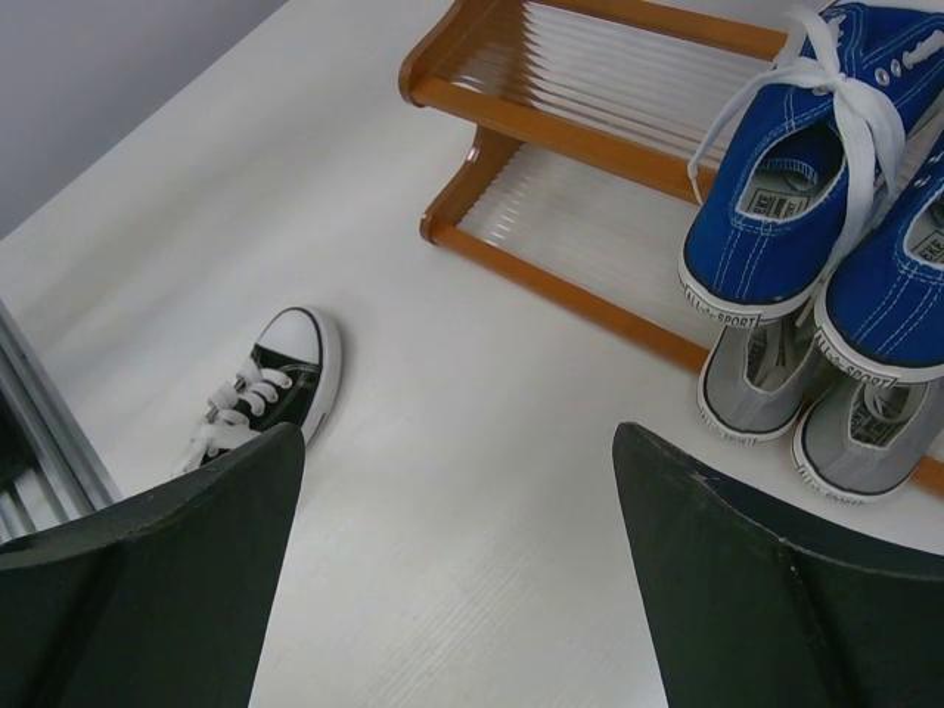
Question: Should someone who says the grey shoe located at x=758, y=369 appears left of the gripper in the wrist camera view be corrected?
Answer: Yes

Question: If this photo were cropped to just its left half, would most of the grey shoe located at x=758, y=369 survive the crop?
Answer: No

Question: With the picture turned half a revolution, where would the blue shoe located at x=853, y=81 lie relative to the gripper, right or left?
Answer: Left

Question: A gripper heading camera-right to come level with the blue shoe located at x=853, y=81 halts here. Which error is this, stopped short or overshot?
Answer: Stopped short

